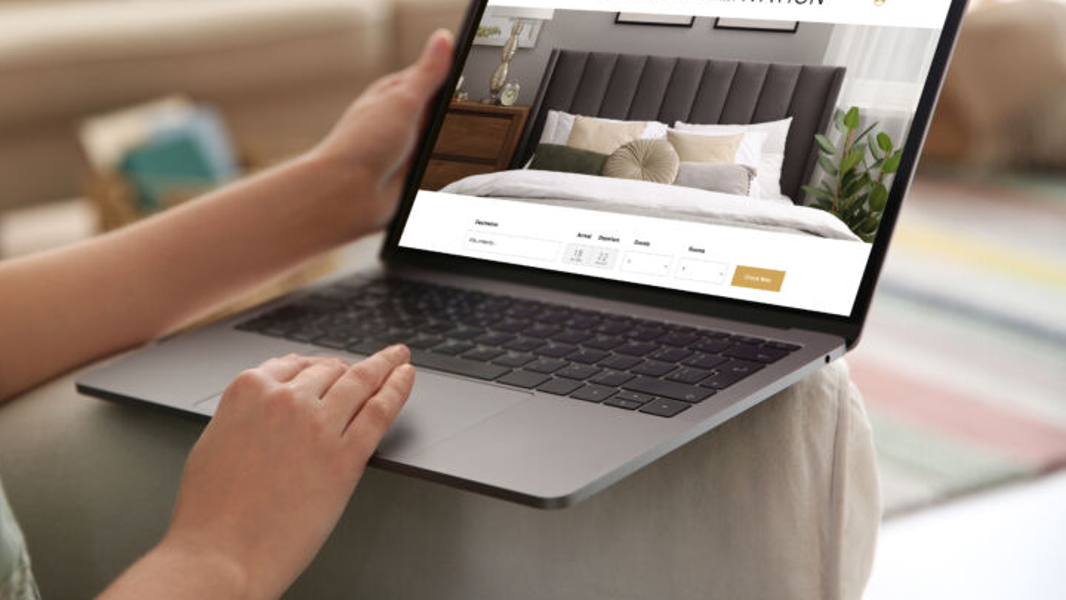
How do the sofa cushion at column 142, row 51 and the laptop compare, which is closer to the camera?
laptop
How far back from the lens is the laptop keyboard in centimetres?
95.5
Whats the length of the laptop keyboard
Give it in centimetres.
26.2
